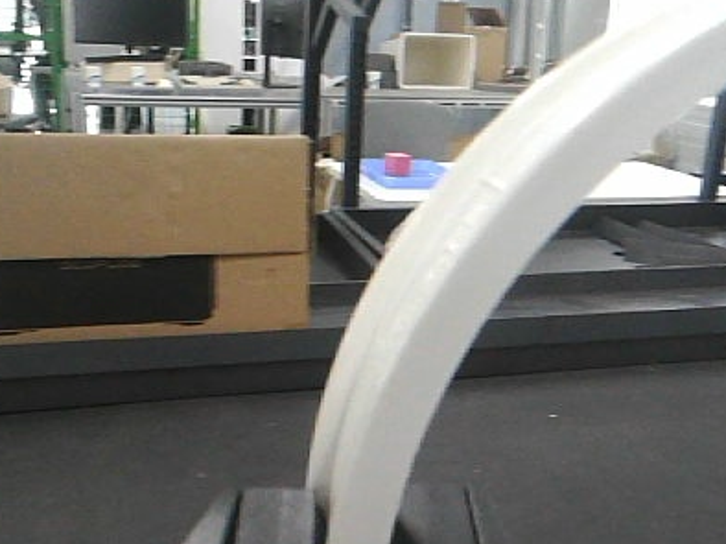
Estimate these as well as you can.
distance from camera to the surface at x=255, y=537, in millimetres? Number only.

98

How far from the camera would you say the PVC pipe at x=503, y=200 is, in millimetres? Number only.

93

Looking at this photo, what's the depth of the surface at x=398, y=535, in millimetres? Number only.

96

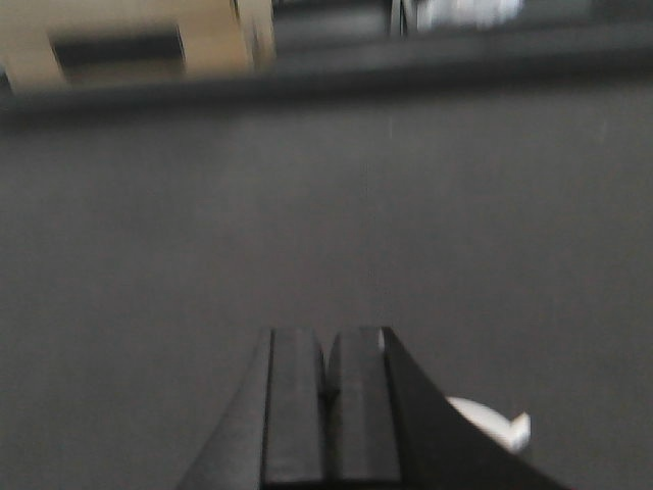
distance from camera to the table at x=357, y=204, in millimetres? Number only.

669

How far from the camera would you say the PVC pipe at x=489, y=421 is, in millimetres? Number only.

416

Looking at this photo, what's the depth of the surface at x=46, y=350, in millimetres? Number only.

537

